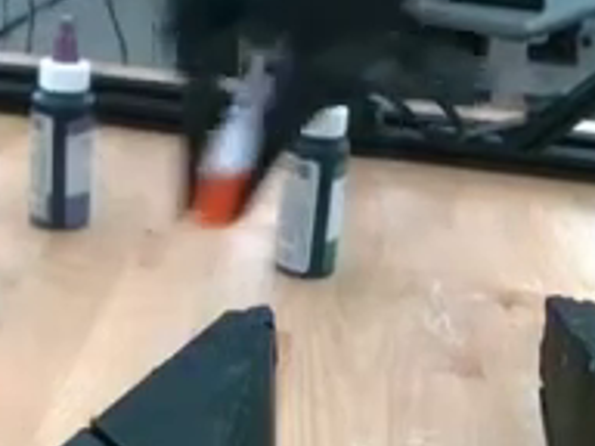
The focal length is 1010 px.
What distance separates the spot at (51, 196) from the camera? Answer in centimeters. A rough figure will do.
59 cm

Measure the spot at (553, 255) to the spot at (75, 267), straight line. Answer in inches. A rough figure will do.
12 in

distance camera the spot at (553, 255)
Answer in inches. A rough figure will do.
25 in

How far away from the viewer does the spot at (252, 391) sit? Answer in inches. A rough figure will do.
3 in

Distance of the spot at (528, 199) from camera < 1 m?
yes

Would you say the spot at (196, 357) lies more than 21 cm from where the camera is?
no

